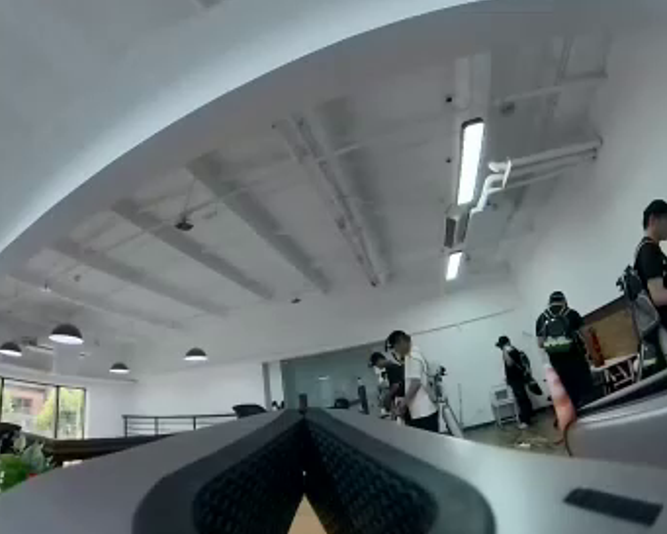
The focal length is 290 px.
farther from lens, the surface at x=65, y=341 or the surface at x=345, y=292:
surface at x=345, y=292
the surface at x=44, y=294 vs the surface at x=497, y=69 closest:
surface at x=497, y=69
the surface at x=42, y=204 depth estimate (feet):
4.1
3D distance between the surface at x=44, y=294 and the surface at x=65, y=341 (feet):
6.2
